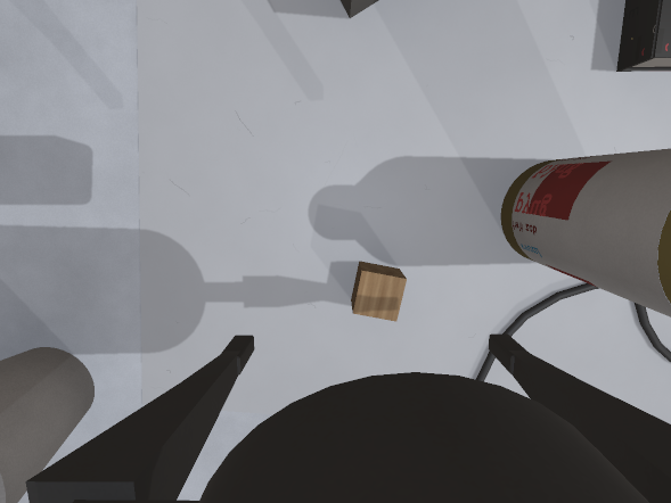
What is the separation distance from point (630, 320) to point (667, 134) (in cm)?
11.4

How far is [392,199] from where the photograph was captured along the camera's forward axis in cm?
22.7

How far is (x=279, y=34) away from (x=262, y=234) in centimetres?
11.2

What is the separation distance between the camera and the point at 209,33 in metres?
0.21

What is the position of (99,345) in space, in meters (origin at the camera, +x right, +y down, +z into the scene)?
(-0.152, 0.061, 0.245)

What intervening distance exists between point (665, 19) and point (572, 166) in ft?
0.29

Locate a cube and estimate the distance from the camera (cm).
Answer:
(377, 291), 21.1 cm

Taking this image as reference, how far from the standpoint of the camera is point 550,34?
0.692 feet

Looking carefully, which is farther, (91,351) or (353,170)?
(91,351)

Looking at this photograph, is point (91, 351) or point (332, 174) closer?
point (332, 174)

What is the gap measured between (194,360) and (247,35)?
0.647ft

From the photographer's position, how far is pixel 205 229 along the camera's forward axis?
9.08 inches

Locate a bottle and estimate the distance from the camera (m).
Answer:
[618, 224], 0.134 m

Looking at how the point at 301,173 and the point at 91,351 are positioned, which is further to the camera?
the point at 91,351

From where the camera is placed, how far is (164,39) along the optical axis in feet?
0.69

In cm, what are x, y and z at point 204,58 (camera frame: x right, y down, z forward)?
(-7.3, -10.7, 21.3)

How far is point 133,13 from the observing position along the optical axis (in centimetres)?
21.0

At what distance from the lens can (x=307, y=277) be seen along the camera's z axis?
23.6cm

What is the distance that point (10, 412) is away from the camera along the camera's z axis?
18.5cm

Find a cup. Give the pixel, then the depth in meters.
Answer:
(22, 425), 0.186 meters
